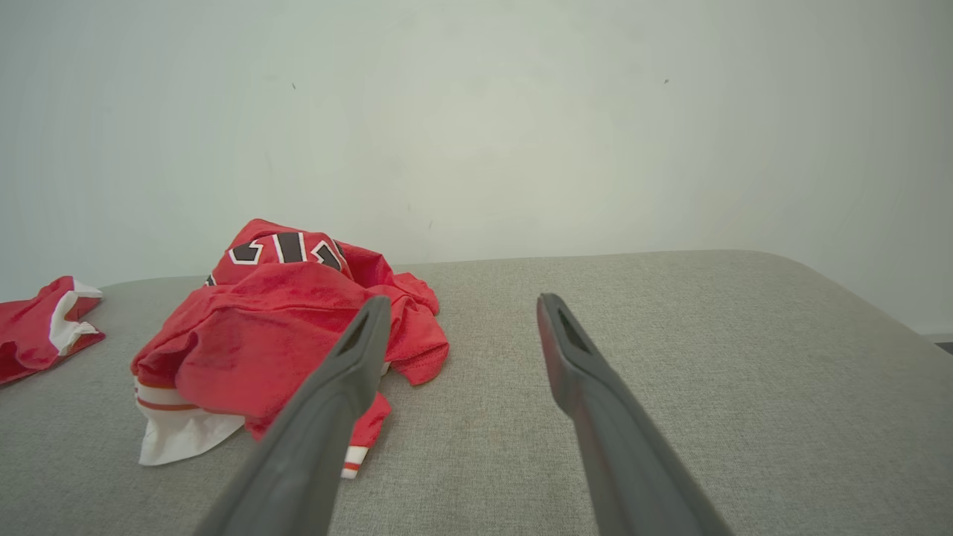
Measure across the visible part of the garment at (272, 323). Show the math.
Physical size ≈ 22.4 cm
Opposite edges: (132, 371), (412, 276)
Size in pixels = √((412 - 132)² + (371 - 276)²) = 296 px
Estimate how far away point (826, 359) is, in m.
0.268
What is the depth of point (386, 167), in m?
0.612
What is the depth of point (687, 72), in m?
0.519
